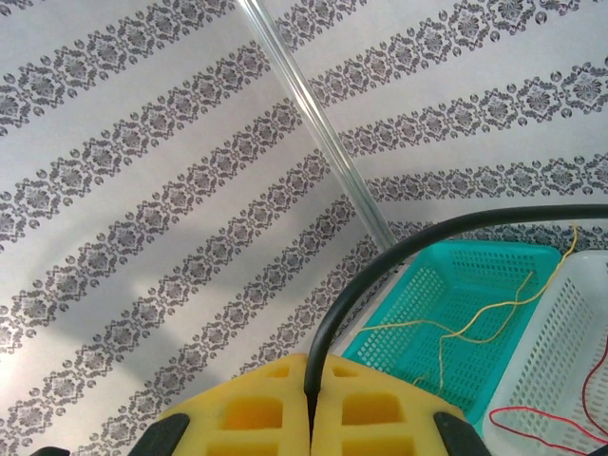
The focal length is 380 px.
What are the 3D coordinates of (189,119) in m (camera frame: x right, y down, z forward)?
(-0.222, -0.218, 0.722)

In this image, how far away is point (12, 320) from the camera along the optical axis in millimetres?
588

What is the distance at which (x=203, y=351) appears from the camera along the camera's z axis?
2.515 ft

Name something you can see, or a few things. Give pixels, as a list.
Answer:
- black cable (370, 271)

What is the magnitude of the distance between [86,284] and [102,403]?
0.219 meters

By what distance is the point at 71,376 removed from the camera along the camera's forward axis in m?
0.637

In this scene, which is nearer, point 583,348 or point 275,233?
point 583,348

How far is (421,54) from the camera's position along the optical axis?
60.8 centimetres

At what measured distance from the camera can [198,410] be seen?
2.53 inches

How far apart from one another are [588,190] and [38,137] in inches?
34.10

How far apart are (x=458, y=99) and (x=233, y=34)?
0.462 meters

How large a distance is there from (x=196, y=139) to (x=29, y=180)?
0.934 ft

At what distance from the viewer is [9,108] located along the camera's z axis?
568mm

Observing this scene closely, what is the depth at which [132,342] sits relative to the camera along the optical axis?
0.689 meters

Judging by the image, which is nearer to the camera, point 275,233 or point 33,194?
point 33,194

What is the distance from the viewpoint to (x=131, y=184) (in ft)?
2.202

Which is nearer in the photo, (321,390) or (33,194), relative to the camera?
(321,390)

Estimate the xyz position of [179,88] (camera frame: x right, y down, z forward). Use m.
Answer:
(-0.238, -0.272, 0.706)
